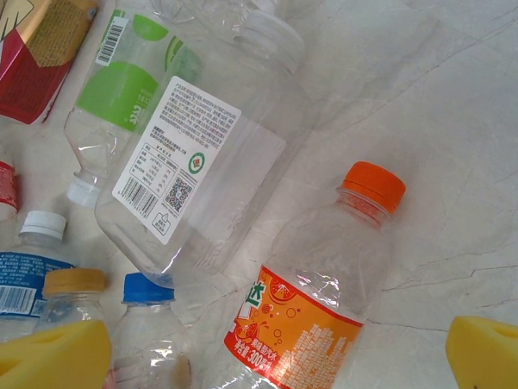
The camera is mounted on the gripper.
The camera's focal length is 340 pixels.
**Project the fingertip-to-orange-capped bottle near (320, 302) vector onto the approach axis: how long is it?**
4.7 centimeters

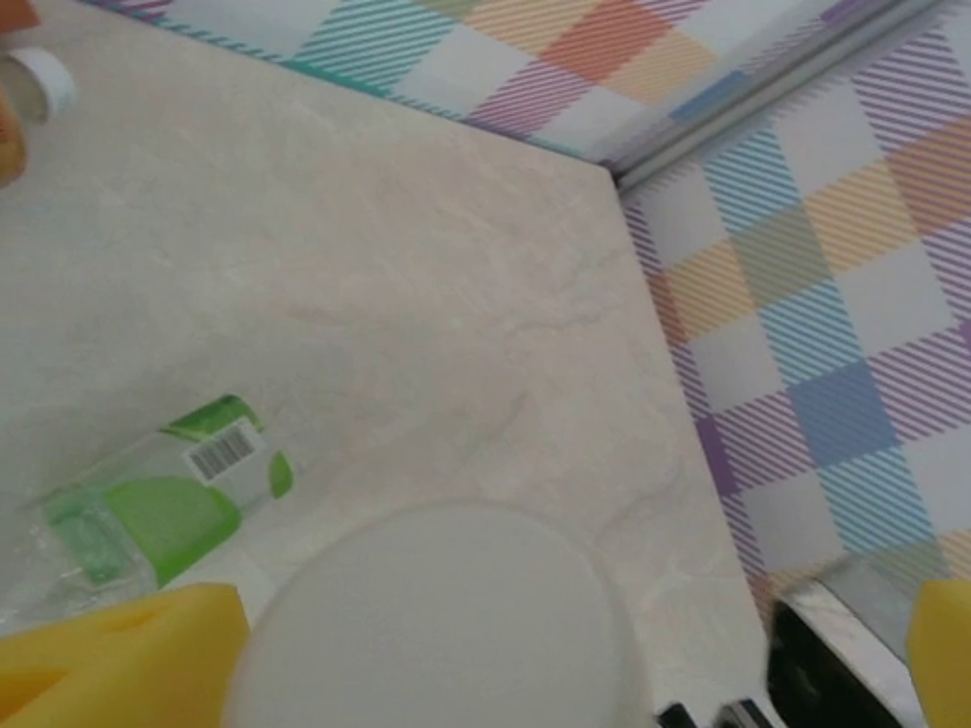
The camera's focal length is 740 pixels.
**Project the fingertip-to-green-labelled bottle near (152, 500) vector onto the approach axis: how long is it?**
16.1 centimeters

